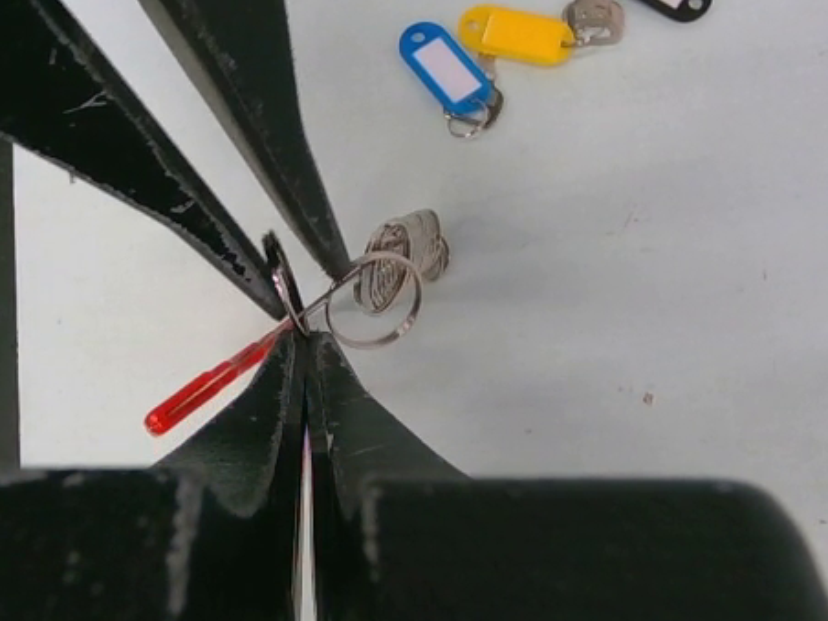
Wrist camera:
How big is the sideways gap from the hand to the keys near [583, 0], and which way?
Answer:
0.117m to the right
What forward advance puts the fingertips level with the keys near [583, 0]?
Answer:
0.198m
